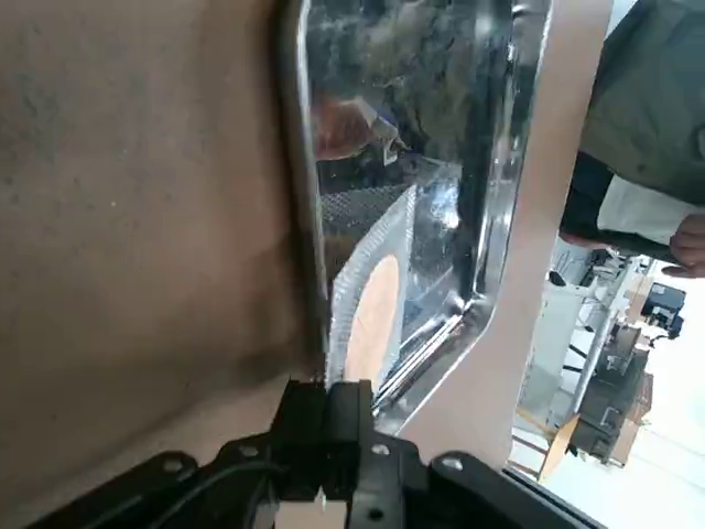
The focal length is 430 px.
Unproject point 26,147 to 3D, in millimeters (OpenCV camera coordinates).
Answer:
(-79, -29, 101)

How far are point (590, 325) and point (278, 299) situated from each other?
252.1cm

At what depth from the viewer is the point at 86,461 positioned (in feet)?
0.462

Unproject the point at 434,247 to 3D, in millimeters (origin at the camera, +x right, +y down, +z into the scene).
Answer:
(53, -14, 286)

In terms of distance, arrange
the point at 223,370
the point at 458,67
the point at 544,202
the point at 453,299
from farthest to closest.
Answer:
the point at 544,202
the point at 453,299
the point at 458,67
the point at 223,370

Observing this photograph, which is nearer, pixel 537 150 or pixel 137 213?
pixel 137 213

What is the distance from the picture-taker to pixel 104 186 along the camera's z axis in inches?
4.62

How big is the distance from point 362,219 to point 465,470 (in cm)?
13.8

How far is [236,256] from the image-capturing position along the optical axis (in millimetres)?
161

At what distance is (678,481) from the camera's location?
11.671ft

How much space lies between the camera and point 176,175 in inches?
5.21

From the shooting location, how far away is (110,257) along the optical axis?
125mm

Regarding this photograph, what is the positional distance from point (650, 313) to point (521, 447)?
115.3cm

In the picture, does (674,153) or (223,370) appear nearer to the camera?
(223,370)

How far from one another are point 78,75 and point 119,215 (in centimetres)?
3.7

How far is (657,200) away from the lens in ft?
2.116

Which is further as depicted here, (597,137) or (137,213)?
(597,137)

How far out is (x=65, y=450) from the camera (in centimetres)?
13.4

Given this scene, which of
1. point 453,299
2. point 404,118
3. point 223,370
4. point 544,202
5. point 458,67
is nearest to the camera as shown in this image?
point 223,370

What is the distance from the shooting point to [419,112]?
0.718 ft

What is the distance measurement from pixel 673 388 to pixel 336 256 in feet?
16.461

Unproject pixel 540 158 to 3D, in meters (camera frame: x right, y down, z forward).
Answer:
(0.172, -0.103, 0.396)
